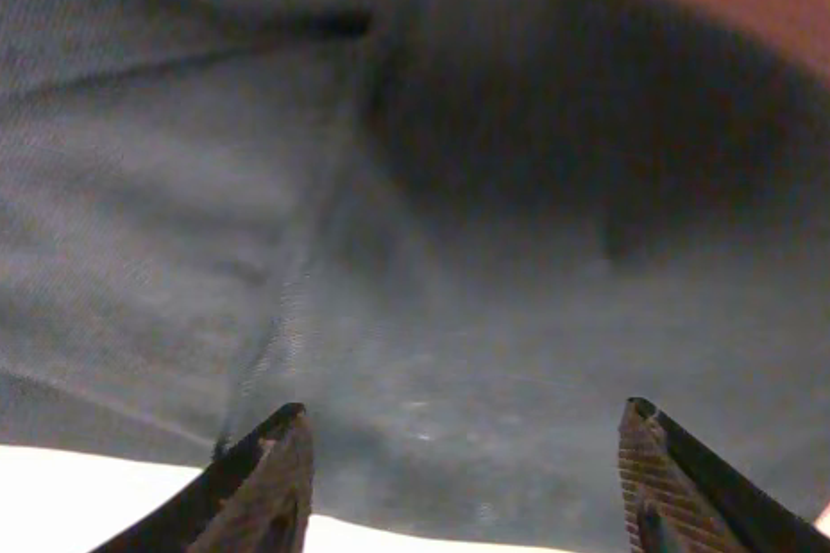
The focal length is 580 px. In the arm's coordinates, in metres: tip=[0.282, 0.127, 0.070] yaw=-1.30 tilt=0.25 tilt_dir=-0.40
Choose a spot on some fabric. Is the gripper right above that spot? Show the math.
Fabric: at (499, 213)
Going straight down, the gripper lands at: (421, 291)
Offset right in the picture ~ 0.023 m
Offset up in the picture ~ 0.023 m
Picture right, in the arm's axes = (cos(yaw), sin(yaw)) = (cos(-1.30), sin(-1.30)) = (0.267, -0.964)
Picture up, in the arm's axes = (-sin(yaw), cos(yaw)) = (0.964, 0.267)
Move = offset right * picture right + offset up * picture up = 0.023 * (0.267, -0.964) + 0.023 * (0.964, 0.267) = (0.028, -0.016) m
New position = tip + move = (0.282, 0.127) + (0.028, -0.016) = (0.310, 0.111) m
Length of the move = sqrt(0.028**2 + (-0.016)**2) = 0.032 m
Lined up (within 0.02 m)? 0.032 >= 0.02, so no
